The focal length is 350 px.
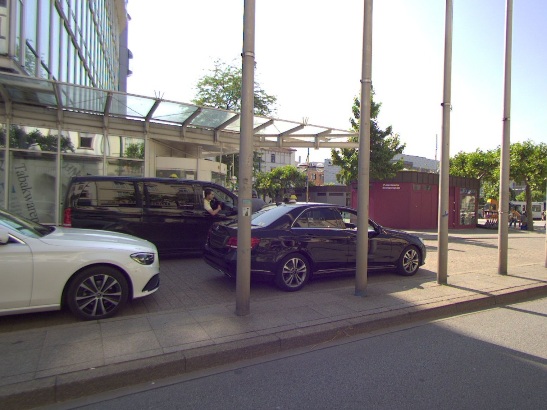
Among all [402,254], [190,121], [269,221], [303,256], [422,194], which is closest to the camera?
[269,221]

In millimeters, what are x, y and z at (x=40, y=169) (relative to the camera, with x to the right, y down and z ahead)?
(-7627, -1138, 12089)

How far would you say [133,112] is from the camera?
12.8 meters

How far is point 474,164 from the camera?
25.6 metres

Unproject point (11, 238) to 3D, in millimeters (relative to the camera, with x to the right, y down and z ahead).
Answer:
(-2953, 358, 4178)

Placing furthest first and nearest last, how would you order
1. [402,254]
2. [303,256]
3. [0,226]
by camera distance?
1. [402,254]
2. [303,256]
3. [0,226]

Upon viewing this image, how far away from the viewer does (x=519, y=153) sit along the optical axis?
23019 mm

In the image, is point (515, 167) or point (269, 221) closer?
point (269, 221)

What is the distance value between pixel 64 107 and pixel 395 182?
651 inches

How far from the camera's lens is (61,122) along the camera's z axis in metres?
12.0

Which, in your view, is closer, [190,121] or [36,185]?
[36,185]

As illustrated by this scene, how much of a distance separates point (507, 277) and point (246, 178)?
18.6ft

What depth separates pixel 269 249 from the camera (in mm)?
5517

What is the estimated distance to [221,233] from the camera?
6.16m

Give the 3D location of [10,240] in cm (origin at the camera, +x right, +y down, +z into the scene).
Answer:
(-289, 38, 409)

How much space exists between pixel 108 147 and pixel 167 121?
2254 mm

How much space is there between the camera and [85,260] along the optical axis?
4493mm

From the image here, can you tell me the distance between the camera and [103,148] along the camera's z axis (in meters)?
12.5

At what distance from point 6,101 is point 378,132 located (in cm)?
1491

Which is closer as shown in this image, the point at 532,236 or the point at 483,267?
the point at 483,267

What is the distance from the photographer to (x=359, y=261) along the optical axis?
5.36 meters

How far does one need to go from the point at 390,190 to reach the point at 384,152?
442 centimetres

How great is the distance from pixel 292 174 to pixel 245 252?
114 ft
